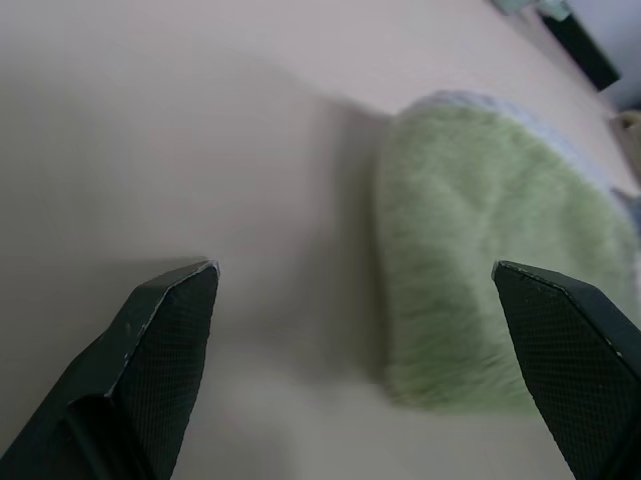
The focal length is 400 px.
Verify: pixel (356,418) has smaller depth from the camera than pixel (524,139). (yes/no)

Yes.

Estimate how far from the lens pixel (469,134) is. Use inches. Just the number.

5.3

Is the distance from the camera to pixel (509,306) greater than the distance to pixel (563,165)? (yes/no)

No.

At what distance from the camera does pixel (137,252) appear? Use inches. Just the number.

3.5

